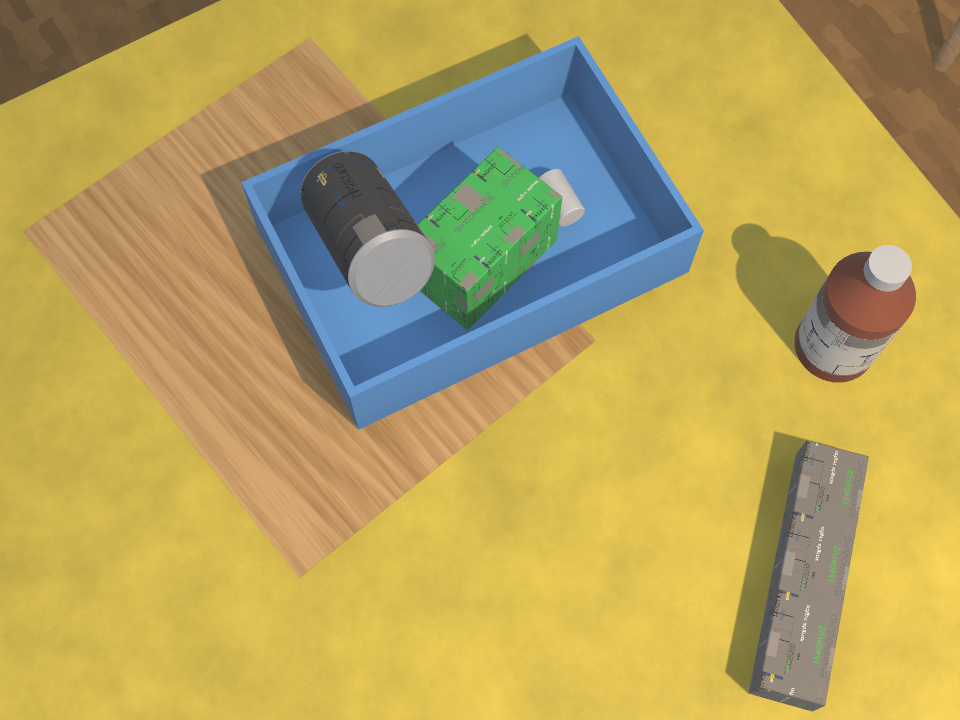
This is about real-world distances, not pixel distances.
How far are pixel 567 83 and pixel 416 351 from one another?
27.1 cm

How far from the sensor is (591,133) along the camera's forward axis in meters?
1.105

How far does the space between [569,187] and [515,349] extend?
5.77 inches

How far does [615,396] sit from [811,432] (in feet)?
0.511

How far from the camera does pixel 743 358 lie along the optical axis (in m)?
1.034

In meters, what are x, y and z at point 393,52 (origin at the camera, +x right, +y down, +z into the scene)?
(-0.076, -0.272, 1.139)

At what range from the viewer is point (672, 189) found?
39.51 inches

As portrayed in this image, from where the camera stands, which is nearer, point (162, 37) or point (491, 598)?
point (491, 598)

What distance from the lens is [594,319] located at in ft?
3.430

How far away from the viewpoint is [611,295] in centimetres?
101.9

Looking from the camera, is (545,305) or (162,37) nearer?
(545,305)

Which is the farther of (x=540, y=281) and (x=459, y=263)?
(x=540, y=281)

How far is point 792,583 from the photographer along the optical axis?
92.9 centimetres

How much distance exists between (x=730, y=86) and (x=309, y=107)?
36.8 centimetres

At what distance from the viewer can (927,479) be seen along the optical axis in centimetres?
99.8

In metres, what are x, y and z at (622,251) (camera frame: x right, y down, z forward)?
(0.118, -0.090, 1.064)

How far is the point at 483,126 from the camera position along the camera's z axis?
43.18 inches
